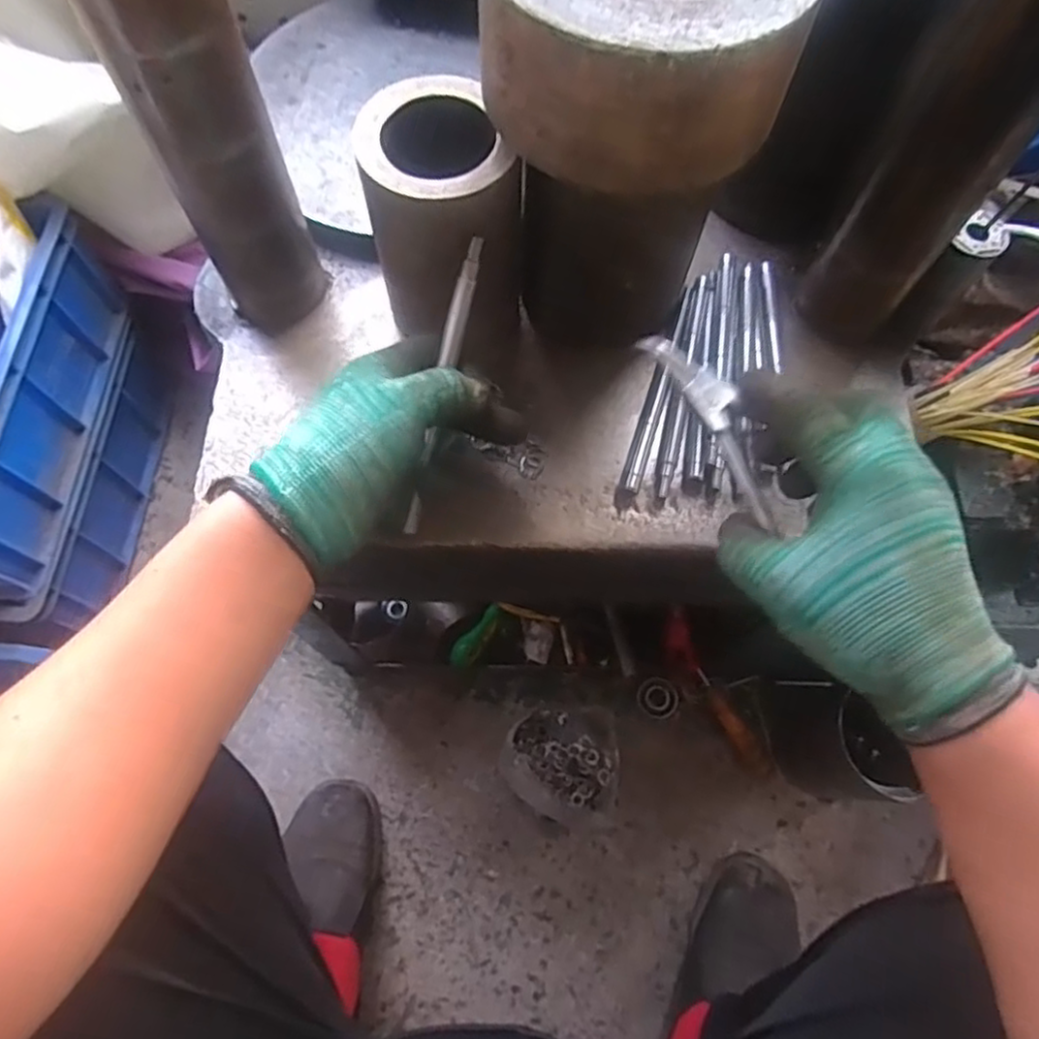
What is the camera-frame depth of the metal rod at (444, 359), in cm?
37.8
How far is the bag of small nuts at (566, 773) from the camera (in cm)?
75.7
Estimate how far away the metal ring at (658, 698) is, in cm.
80.2
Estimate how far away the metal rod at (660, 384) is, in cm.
45.1
